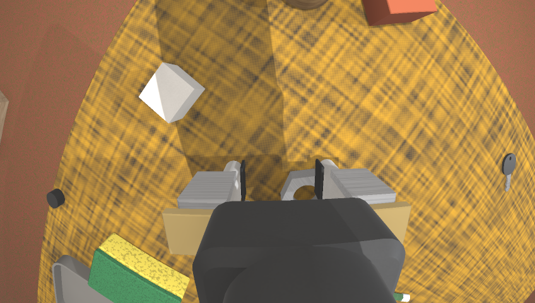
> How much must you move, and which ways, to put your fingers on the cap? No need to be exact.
21 cm to the left, 3 cm down and 2 cm forward to get there.
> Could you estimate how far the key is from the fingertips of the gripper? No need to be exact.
Close to 24 cm.
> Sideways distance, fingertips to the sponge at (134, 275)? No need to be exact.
12 cm to the left, more or less.
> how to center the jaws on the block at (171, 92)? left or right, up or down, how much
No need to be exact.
Adjust 7 cm to the left and 6 cm up.
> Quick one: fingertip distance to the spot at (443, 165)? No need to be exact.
About 15 cm straight-line.
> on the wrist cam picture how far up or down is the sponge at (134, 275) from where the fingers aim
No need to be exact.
That's 9 cm down, gripper frame.
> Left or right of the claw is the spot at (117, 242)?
Pretty sure it's left.
